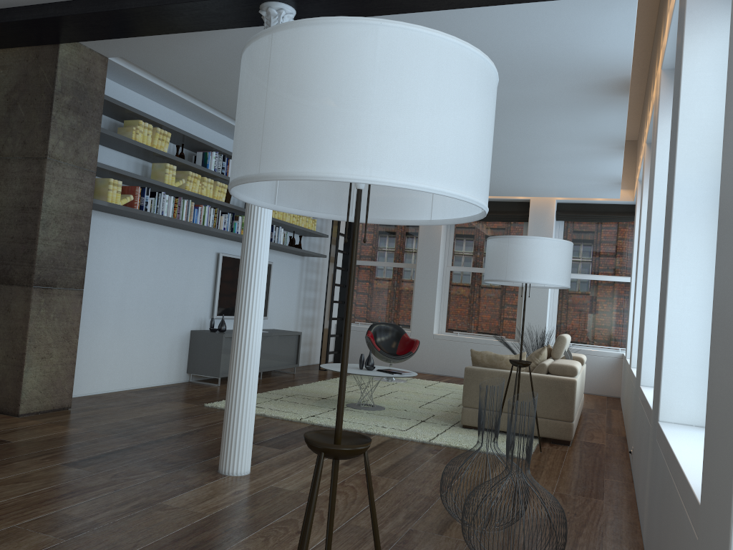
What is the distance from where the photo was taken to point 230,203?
801 centimetres

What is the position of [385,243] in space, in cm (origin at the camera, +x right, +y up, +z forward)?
(34, 56, 1150)

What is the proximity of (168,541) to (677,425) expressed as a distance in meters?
2.30

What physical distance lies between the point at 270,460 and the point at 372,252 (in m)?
7.58

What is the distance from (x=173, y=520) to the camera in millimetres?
2984

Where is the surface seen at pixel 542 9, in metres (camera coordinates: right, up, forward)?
(1.09, 1.64, 3.92)

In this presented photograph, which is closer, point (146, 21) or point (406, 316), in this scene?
point (146, 21)

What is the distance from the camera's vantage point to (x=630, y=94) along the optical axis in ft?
25.8

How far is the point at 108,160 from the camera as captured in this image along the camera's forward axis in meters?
6.06

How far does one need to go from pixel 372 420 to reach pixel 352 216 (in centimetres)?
413

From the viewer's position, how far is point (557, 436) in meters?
5.59

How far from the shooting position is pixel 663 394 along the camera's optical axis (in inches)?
114

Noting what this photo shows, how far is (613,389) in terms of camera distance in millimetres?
9632

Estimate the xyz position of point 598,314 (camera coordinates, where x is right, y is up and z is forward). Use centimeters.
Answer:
(368, -63, 1009)

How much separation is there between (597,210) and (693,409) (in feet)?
25.6

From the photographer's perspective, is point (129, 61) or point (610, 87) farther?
point (129, 61)

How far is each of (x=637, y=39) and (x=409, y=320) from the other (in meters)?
6.12

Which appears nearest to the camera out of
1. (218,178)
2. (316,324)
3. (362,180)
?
(362,180)

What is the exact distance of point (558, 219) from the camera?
1034 cm

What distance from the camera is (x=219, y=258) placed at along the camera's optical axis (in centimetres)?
780

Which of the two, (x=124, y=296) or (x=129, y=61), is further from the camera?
(x=124, y=296)

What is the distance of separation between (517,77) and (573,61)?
0.51m

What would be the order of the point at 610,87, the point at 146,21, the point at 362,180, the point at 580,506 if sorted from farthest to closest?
the point at 610,87
the point at 146,21
the point at 580,506
the point at 362,180
